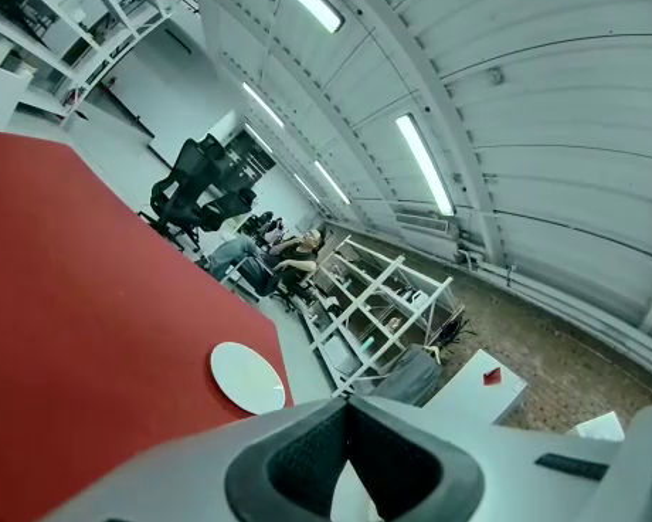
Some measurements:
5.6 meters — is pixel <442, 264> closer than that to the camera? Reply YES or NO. YES
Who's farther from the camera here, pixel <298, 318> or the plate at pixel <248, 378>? pixel <298, 318>
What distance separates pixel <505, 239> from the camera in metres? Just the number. 1.91
